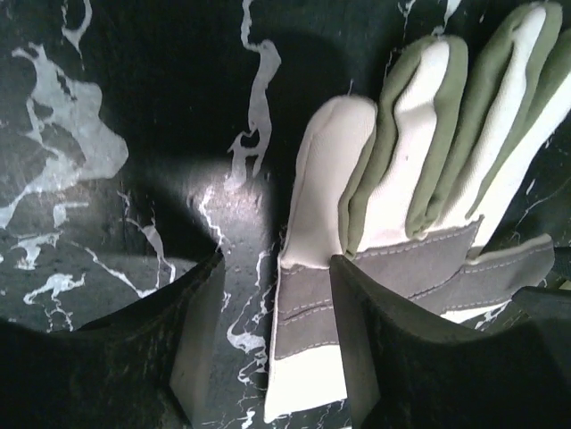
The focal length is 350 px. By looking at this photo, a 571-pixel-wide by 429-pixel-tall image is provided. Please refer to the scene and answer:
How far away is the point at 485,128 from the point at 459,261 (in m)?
0.087

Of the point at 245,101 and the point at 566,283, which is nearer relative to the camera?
the point at 245,101

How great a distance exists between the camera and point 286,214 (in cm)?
14.7

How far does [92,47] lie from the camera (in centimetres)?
8.9

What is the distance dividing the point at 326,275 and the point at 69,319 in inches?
4.43

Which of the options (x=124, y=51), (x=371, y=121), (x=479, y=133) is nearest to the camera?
(x=124, y=51)

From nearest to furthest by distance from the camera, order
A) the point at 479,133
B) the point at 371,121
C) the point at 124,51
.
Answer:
the point at 124,51, the point at 371,121, the point at 479,133

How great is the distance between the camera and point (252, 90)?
11.0cm

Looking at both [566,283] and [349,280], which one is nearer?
[349,280]

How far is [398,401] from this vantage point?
0.065 metres

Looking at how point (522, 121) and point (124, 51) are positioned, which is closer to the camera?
point (124, 51)

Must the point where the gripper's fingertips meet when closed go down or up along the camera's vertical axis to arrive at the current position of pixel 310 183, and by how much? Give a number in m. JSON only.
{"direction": "up", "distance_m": 0.031}

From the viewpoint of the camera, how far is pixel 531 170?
0.184m

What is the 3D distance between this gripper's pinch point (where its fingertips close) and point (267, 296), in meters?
0.036

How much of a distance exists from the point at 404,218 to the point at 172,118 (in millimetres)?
105

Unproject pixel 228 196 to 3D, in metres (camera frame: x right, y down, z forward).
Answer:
(-0.019, -0.008, 0.132)

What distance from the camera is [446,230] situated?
17.0 cm

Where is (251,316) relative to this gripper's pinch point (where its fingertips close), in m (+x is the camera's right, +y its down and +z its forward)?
(-0.014, 0.033, 0.034)

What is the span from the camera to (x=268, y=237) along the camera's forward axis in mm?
152

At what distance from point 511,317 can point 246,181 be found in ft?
1.007

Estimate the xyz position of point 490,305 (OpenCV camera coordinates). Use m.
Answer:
(0.136, 0.056, 0.222)

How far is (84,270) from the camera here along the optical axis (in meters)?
0.131

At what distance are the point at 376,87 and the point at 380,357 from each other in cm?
9.1

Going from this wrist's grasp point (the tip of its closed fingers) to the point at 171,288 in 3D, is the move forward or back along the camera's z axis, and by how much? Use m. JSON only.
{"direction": "back", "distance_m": 0.046}

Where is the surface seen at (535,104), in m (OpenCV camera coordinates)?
(0.100, -0.044, 0.134)

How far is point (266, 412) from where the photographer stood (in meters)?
0.239

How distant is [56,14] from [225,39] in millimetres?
41
